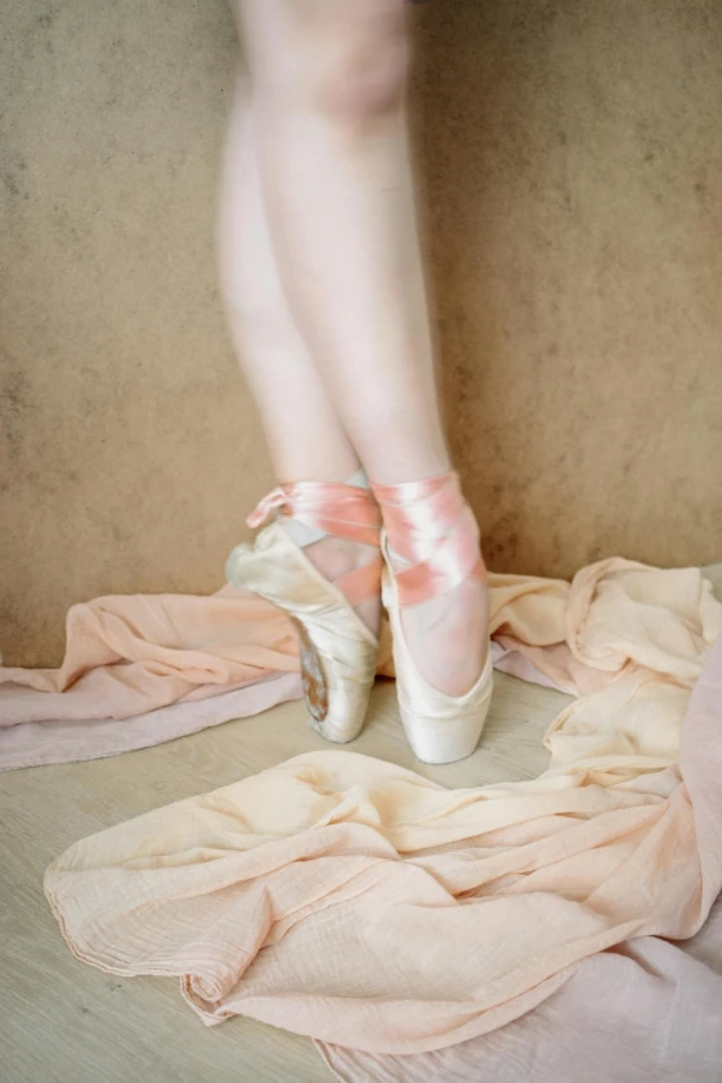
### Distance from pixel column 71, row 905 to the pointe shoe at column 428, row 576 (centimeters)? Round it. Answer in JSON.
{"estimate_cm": 38}

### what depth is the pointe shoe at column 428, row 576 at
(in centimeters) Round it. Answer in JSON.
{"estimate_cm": 121}

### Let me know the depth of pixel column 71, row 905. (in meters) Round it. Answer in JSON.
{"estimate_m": 1.06}

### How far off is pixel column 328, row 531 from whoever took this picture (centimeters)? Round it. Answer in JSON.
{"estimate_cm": 124}

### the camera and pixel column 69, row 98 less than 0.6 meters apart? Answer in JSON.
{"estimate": false}

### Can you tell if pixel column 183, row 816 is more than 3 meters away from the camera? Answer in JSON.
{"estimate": false}

